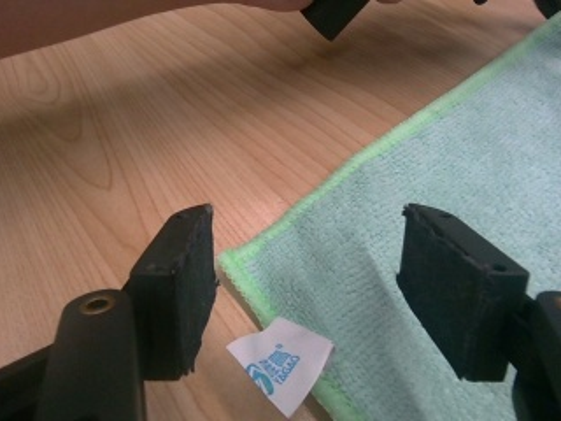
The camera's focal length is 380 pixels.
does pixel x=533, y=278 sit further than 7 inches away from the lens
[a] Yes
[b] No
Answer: [b] No
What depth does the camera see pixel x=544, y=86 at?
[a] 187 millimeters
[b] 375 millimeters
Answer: [a] 187 millimeters
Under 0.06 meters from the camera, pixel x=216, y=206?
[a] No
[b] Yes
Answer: [a] No
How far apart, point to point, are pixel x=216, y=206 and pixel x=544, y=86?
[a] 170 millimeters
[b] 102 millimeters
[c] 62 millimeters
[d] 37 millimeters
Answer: [a] 170 millimeters
